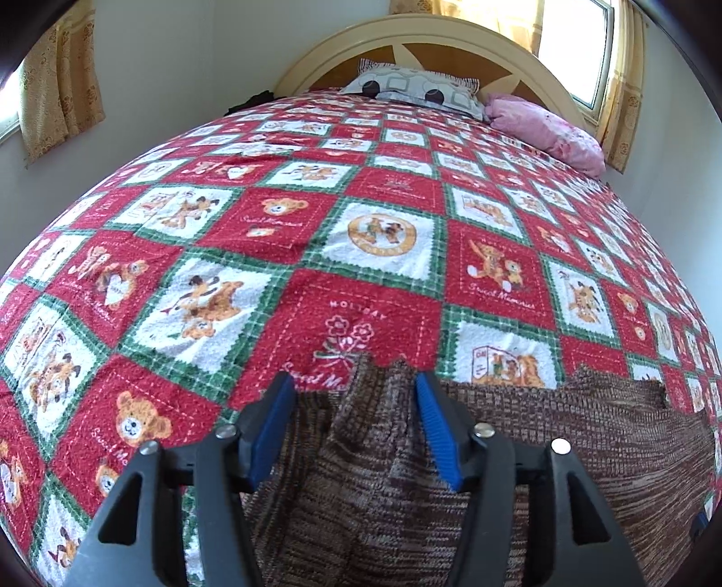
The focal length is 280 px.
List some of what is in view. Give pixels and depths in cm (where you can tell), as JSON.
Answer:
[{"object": "garment", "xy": [540, 438], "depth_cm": 9.3}, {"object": "cream headboard", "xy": [513, 54]}, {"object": "pink pillow", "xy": [546, 126], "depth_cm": 69.9}, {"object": "bedspread", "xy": [315, 225], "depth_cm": 19.4}, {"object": "grey patterned pillow", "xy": [415, 88], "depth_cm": 82.9}]

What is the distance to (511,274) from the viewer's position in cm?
18.2

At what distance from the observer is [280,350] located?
130mm

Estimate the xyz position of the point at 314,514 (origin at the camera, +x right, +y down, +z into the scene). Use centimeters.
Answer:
(-1.3, 7.0, 7.3)

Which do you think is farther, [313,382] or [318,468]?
[313,382]

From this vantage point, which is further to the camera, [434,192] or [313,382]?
[434,192]

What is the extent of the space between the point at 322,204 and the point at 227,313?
0.122 meters

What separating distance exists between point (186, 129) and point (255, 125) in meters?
1.153

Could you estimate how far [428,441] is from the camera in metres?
0.090

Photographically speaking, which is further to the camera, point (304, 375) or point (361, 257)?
point (361, 257)

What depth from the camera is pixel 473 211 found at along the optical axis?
0.237 m

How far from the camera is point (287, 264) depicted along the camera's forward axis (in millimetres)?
167

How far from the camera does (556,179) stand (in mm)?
458

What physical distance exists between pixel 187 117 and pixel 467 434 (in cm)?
176.1

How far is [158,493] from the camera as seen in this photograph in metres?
0.042

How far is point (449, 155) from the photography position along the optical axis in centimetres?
39.5

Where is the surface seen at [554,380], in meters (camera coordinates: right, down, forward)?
(0.121, 0.044, 0.128)

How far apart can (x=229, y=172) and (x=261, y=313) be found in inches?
8.56
